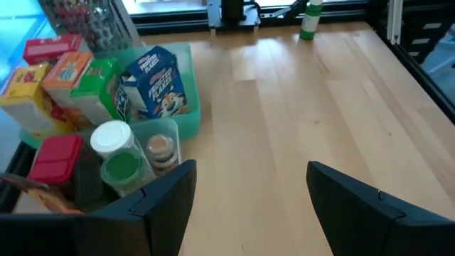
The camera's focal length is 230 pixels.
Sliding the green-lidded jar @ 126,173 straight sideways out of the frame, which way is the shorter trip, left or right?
left

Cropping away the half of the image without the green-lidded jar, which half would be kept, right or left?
left

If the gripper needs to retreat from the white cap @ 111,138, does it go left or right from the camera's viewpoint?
right

